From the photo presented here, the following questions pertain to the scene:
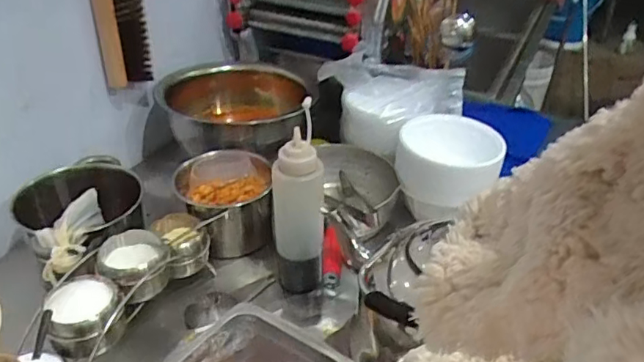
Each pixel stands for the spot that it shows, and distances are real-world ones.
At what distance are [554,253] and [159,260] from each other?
564mm

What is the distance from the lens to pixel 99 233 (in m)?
0.731

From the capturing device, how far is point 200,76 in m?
1.139

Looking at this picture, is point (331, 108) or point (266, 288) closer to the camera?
point (266, 288)

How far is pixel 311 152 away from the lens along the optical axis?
2.273 feet

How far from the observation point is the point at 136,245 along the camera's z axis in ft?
2.408

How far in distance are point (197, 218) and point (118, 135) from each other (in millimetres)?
435

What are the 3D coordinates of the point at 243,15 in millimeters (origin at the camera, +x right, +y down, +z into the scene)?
(-166, -351, 1161)

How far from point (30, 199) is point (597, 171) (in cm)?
77.0

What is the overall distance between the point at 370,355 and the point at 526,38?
1.483m

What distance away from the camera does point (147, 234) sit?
0.729 m

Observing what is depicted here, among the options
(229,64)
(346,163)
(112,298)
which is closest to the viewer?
(112,298)

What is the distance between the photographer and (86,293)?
2.103 ft

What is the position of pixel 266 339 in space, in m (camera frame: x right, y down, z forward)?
(-0.061, 0.174, 0.604)

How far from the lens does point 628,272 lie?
19.1cm

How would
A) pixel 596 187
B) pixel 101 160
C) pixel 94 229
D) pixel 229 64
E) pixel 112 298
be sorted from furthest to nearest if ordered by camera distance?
pixel 229 64
pixel 101 160
pixel 94 229
pixel 112 298
pixel 596 187

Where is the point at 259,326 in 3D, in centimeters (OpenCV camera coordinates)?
(-7.1, 16.4, 62.0)

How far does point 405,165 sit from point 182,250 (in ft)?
1.207

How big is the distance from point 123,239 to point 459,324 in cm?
57.1

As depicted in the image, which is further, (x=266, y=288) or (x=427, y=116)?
(x=427, y=116)

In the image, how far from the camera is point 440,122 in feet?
3.105

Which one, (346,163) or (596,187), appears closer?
(596,187)

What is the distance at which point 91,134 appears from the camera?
1.100 meters
